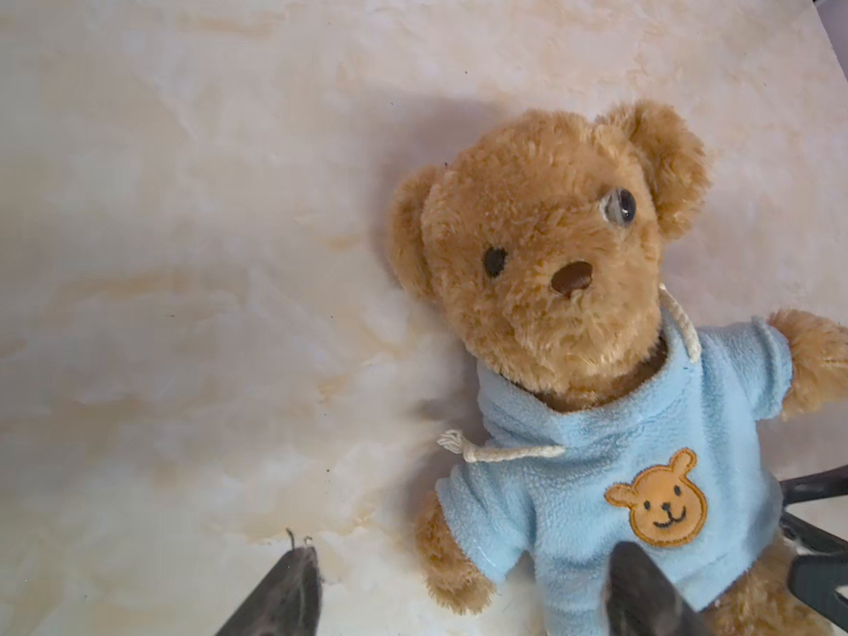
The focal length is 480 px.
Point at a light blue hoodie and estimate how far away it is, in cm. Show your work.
Position in the image: (573, 503)
Endpoints: (450, 529), (759, 449)
Size in pixels = sqrt((759 - 450)^2 + (529 - 449)^2) = 319 px
True size ≈ 13.7 cm
Depth = focal length * true size / size in pixels = 480 * 13.7 / 319 = 20.6 cm
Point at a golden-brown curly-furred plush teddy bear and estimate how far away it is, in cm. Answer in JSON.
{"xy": [625, 404], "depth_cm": 19.7}
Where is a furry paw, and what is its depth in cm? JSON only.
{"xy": [831, 353], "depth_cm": 21.2}
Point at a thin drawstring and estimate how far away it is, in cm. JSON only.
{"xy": [453, 440], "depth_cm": 23.5}
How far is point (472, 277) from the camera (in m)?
0.207
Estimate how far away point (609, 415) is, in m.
0.196
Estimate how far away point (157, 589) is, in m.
0.187
